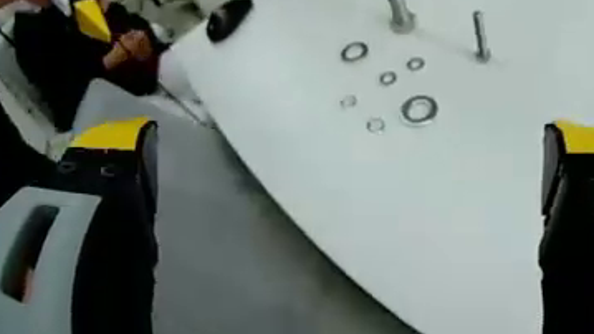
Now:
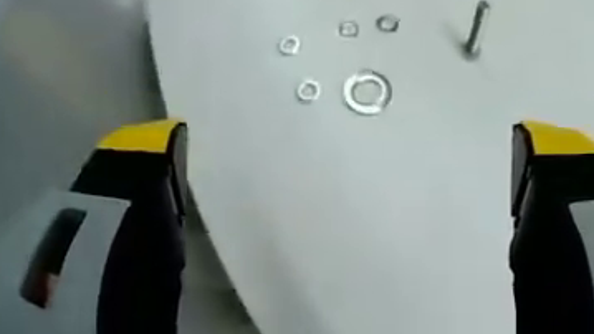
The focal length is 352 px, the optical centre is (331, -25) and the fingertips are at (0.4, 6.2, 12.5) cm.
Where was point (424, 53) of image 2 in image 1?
[450, 72]
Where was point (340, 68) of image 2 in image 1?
[391, 103]
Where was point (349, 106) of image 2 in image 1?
[409, 124]
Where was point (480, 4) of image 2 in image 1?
[475, 13]
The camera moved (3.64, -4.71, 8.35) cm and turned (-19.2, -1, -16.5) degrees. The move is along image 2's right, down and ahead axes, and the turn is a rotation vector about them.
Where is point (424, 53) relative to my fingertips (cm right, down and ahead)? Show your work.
Match in image 1: (450, 72)
Lens distortion: too large to triangulate
Depth ≈ 26.6 cm
Right of the camera ≈ 7.3 cm
Down from the camera ≈ 6.2 cm
Offset = (right, down, depth) − fingertips = (7.3, 6.2, 26.6) − (0.4, 6.2, 12.5) = (6.9, 0.0, 14.1) cm
Is that point where the fingertips would close? no
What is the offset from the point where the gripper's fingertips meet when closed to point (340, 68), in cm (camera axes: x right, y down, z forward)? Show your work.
Match in image 1: (391, 103)
Lens distortion: too large to triangulate
Depth ≈ 26.9 cm
Right of the camera ≈ 0.7 cm
Down from the camera ≈ 7.3 cm
Offset = (right, down, depth) − fingertips = (0.7, 7.3, 26.9) − (0.4, 6.2, 12.5) = (0.3, 1.1, 14.4) cm
Is that point where the fingertips would close? no
